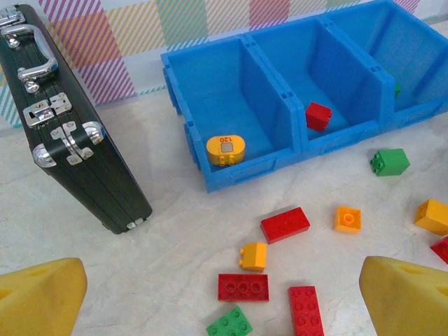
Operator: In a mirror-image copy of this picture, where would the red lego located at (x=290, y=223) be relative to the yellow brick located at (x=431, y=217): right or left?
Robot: Right
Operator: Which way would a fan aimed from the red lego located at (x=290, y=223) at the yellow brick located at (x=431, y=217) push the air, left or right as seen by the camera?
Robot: Right
